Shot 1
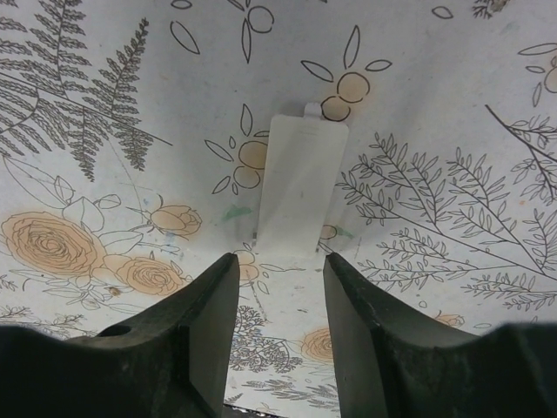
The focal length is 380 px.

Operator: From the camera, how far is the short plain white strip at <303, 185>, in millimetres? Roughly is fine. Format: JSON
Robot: {"result_mm": 132}
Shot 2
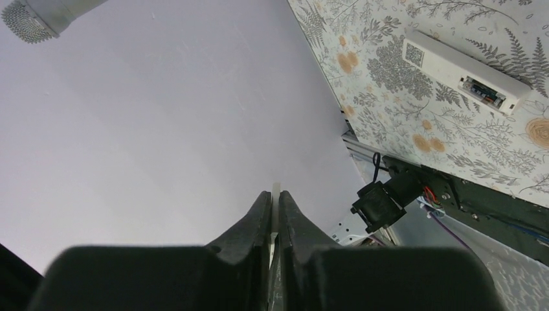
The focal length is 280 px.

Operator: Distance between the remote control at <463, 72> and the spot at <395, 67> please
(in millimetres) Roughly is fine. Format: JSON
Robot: {"result_mm": 140}
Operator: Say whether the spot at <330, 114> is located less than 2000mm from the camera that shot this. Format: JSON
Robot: {"result": true}
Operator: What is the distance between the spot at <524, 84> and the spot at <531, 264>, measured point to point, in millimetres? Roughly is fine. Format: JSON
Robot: {"result_mm": 319}
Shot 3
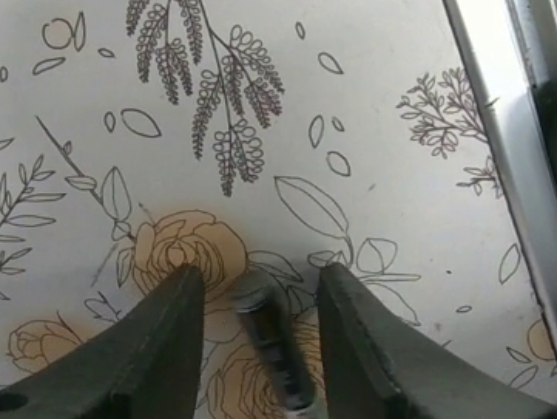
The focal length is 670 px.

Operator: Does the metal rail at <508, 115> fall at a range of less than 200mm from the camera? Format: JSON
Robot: {"result": true}
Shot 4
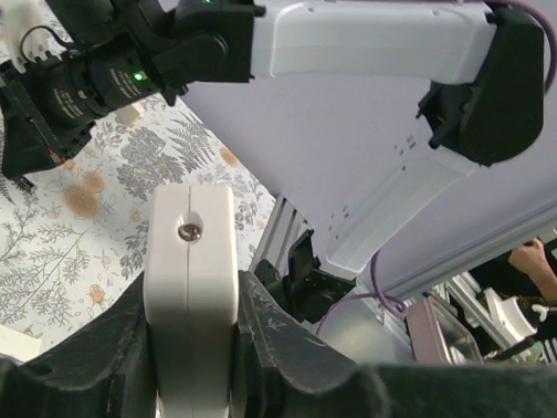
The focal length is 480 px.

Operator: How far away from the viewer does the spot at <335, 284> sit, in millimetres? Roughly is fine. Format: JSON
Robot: {"result_mm": 569}
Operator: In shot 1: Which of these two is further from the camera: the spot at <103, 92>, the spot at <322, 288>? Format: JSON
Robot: {"result": "spot at <322, 288>"}
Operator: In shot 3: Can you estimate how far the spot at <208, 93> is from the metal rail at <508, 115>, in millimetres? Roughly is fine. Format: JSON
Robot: {"result_mm": 63}
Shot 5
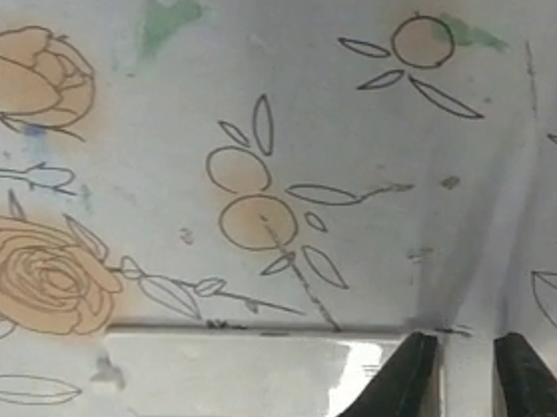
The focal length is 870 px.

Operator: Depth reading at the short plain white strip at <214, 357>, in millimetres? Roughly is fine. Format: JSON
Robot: {"result_mm": 165}
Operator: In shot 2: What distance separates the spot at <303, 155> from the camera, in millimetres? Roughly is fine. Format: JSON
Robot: {"result_mm": 846}
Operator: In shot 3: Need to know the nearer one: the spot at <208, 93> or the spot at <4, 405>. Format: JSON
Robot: {"result": "spot at <4, 405>"}
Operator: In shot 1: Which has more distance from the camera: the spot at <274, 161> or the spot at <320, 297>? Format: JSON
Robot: {"result": "spot at <320, 297>"}
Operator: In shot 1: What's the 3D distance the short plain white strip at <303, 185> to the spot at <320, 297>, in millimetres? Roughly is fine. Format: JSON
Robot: {"result_mm": 67}
